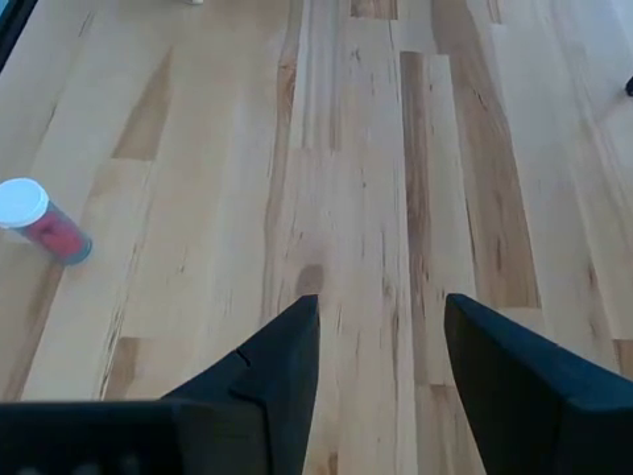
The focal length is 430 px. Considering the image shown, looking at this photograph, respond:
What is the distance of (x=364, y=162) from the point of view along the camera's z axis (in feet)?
1.041

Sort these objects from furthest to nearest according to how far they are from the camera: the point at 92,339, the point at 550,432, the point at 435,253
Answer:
the point at 435,253, the point at 92,339, the point at 550,432

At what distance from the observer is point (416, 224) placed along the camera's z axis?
0.970ft

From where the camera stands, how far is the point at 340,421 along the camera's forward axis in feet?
0.789

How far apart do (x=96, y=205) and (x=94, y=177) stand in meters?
0.023

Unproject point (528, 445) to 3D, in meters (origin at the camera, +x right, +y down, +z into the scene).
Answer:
(0.034, 0.033, 0.065)

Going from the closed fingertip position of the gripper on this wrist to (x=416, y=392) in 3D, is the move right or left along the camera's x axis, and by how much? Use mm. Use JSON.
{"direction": "right", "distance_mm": 40}

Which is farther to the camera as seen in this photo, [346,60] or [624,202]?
[346,60]

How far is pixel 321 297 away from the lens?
0.892 feet

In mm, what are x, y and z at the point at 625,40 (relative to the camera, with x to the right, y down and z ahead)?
(297, -189, 385)

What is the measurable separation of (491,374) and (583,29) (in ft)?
1.463

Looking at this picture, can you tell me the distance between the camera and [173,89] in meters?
0.344

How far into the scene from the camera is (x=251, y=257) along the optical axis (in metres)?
0.283

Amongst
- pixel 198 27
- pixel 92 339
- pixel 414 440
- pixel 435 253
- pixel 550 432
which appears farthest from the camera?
pixel 198 27

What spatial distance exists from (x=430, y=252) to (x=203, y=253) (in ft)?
0.494

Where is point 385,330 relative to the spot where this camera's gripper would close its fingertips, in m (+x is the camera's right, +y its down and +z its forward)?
(0.024, 0.039, 0.155)

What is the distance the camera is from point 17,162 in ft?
1.021

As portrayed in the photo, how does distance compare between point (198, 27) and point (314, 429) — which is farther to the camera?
point (198, 27)

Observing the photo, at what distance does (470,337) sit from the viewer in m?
0.087

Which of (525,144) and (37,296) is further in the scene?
(525,144)

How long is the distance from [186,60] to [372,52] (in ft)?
0.512

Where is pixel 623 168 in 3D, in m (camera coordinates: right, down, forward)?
(0.244, -0.055, 0.320)

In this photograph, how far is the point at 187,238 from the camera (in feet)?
0.946

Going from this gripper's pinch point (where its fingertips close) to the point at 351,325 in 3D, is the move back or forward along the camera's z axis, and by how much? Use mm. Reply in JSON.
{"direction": "forward", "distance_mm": 156}

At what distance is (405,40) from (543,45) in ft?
0.430

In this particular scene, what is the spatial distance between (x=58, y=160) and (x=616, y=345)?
398mm

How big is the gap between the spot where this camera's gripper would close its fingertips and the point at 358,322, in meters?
0.161
